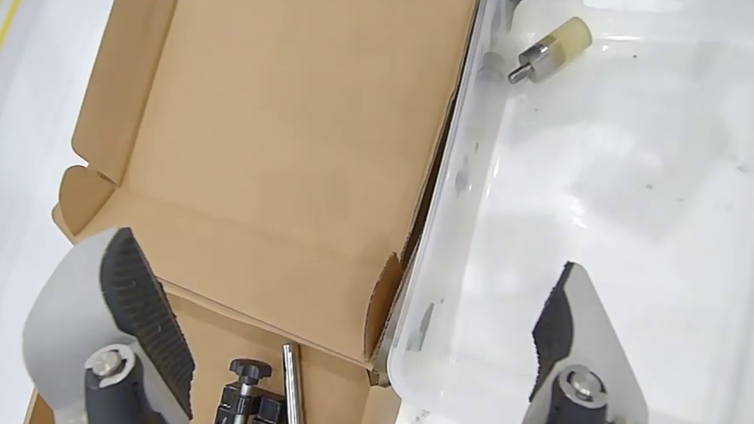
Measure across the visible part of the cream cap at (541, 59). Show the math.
Actual span ≈ 6.3 cm
Opposite edges: (511, 81), (587, 28)
Span in pixels = √((587 − 511)² + (81 − 28)²) = 93 px
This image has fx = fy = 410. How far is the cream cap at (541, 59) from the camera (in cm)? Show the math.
Distance = focal length × actual span / span in pixels = 410 × 6.3 / 93 = 27.8 cm
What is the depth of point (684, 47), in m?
0.278
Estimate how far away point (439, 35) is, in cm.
28.8
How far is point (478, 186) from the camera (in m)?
0.294
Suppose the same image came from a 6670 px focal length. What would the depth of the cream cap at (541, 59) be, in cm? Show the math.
Distance = focal length × actual span / span in pixels = 6670 × 6.3 / 93 = 451.8 cm
